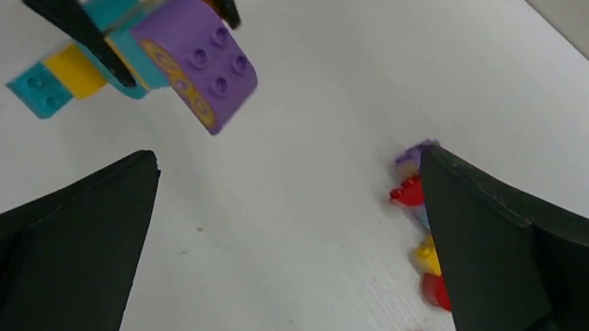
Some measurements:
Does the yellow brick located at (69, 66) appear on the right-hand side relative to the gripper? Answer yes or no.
No
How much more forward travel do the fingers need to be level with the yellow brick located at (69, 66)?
Approximately 10.9cm
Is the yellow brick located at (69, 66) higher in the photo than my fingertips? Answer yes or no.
Yes
